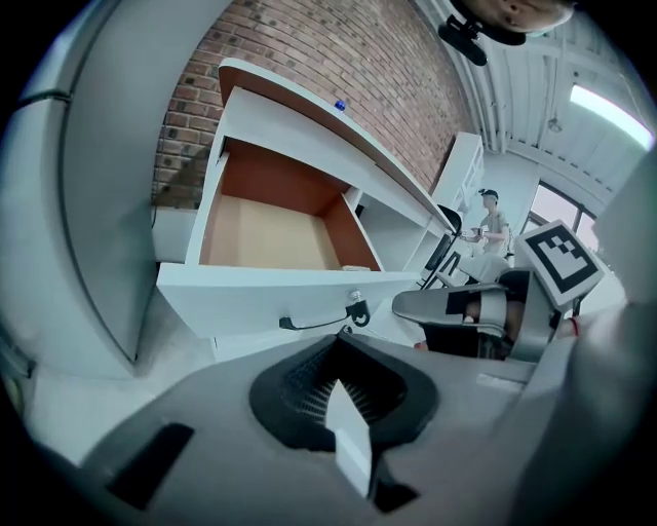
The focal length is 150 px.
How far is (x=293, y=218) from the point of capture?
37.0cm

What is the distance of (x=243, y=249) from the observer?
253mm

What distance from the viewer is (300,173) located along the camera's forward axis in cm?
30.5

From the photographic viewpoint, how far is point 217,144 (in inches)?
6.27

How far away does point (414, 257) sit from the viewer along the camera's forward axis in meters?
1.003

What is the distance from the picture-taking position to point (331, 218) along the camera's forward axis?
416mm

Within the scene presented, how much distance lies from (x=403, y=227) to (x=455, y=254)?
0.612 metres

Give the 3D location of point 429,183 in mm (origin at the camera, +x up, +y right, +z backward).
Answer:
(813, 1025, -1420)

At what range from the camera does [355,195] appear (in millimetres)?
367

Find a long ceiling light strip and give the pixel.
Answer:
(613,112)

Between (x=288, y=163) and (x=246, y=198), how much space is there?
0.121 meters

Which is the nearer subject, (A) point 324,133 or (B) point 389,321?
(A) point 324,133

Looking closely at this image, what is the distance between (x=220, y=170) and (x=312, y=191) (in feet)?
0.714

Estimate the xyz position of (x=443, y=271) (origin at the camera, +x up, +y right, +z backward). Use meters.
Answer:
(-0.101, 0.884, -1.098)

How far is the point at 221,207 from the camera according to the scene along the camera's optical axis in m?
0.260

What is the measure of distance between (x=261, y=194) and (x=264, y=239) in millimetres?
112

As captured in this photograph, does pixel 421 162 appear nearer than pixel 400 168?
No

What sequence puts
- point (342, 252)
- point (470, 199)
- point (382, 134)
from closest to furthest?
point (342, 252) < point (382, 134) < point (470, 199)
